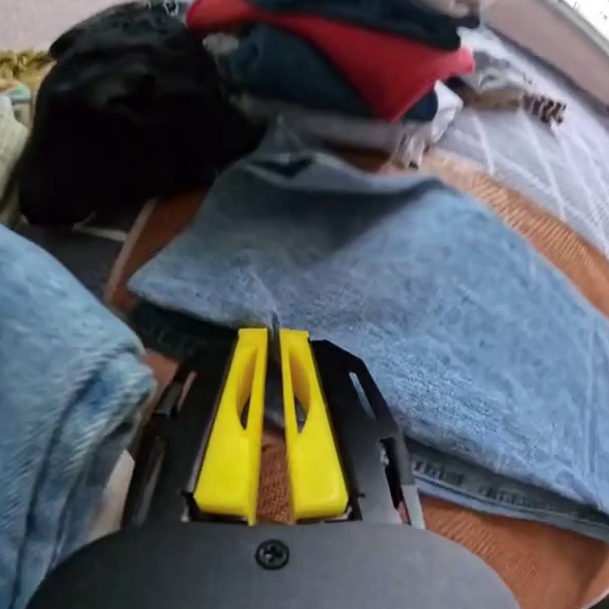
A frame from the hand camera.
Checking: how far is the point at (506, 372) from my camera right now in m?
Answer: Approximately 0.45 m.
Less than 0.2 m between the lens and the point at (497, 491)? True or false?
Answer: False.
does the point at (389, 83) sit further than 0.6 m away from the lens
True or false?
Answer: False.
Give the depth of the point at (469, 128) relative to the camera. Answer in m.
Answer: Approximately 0.74 m.
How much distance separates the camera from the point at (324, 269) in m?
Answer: Approximately 0.45 m.
